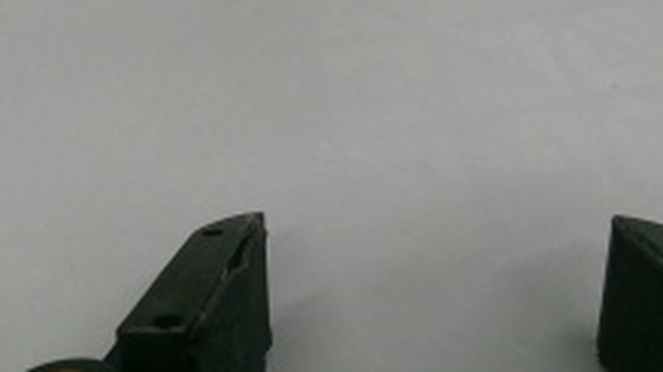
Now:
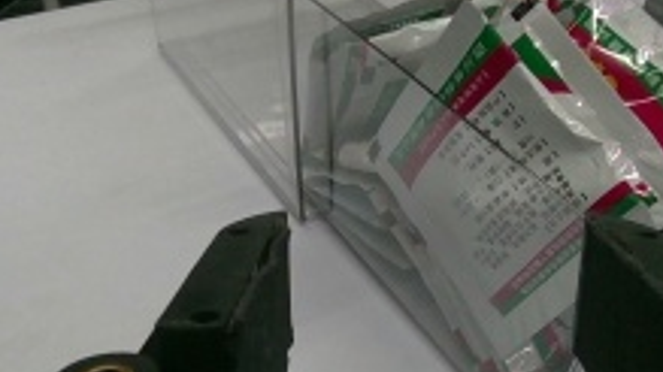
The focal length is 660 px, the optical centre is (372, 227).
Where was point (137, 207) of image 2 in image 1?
out of view
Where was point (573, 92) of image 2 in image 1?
out of view
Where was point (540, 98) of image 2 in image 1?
out of view
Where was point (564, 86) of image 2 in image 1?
out of view
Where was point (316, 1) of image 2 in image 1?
out of view
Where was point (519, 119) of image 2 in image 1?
out of view
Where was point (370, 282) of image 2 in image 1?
out of view
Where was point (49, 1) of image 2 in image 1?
out of view
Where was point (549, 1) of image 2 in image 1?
out of view
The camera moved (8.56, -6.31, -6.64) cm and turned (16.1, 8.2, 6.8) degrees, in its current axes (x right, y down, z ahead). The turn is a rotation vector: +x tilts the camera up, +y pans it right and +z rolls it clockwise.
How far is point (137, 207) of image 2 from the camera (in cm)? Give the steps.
In image 1: out of view, so can't triangulate
Depth by eye ≈ 29.3 cm
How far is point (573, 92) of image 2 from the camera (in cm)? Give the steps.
In image 1: out of view, so can't triangulate
Depth by eye ≈ 19.5 cm
